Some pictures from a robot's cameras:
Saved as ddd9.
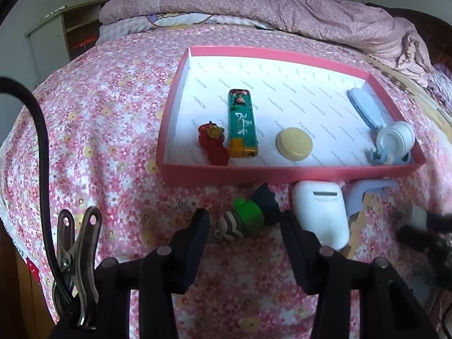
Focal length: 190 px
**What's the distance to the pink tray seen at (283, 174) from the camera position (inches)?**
5.3 in

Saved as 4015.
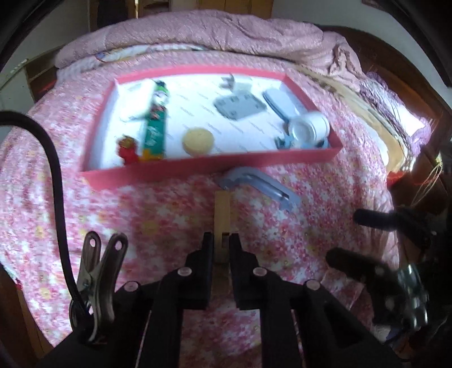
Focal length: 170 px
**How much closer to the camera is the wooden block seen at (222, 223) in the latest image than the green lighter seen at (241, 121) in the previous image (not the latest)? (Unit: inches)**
1.6 in

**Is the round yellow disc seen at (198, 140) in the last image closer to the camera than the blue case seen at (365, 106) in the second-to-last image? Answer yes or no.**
yes

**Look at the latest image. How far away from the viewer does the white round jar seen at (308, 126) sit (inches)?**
6.4 in

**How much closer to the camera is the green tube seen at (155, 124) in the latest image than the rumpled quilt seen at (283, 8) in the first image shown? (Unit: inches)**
16.5 in

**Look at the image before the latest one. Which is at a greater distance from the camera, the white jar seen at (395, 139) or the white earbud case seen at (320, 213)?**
the white jar

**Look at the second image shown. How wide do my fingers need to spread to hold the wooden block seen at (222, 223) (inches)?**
0.5 in

